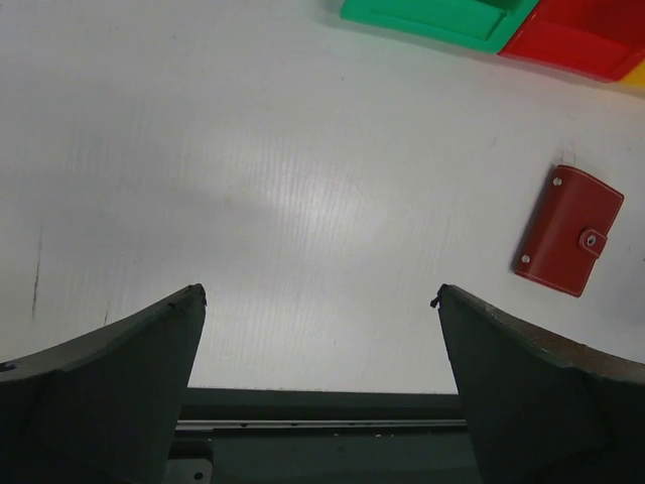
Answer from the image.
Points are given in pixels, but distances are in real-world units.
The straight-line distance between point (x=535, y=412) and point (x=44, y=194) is 268 millimeters.
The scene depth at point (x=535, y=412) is 81 millimeters.
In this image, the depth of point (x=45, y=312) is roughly 249 millimeters.
